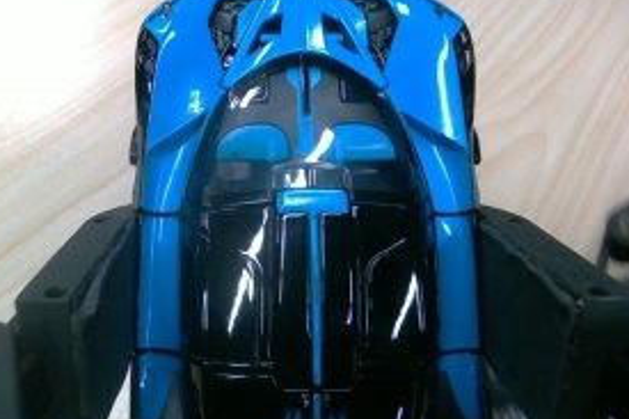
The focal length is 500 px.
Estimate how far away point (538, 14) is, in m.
0.305
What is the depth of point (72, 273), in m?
0.069
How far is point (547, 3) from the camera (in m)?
0.312
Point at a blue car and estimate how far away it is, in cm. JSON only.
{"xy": [305, 149], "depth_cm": 8.5}
